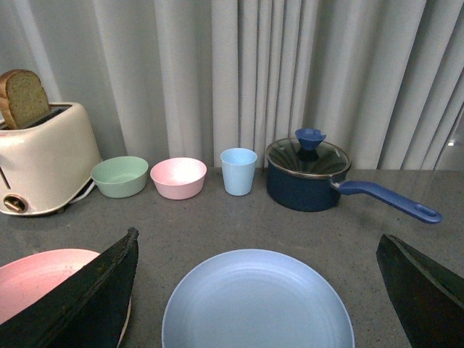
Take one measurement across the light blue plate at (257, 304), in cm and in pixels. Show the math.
True span: about 21.4 cm
Edge pixels: (170, 298), (339, 298)
Span in pixels = 339 - 170 = 169 px
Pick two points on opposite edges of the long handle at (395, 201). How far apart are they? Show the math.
True span: about 16.0 cm
Edge pixels: (340, 182), (441, 217)
Span in pixels = sqrt((441 - 340)^2 + (217 - 182)^2) = 107 px
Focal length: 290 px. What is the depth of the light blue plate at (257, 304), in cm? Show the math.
Distance = focal length * true span / span in pixels = 290 * 21.4 / 169 = 36.7 cm
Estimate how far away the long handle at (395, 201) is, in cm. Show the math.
Distance = focal length * true span / span in pixels = 290 * 16.0 / 107 = 43.4 cm
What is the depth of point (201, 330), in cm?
35.0
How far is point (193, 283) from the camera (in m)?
0.389
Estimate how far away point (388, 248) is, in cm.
9.4
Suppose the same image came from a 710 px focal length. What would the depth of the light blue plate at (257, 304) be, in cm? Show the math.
Distance = focal length * true span / span in pixels = 710 * 21.4 / 169 = 89.9 cm
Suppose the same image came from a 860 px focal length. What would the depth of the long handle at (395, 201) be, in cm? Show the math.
Distance = focal length * true span / span in pixels = 860 * 16.0 / 107 = 128.6 cm
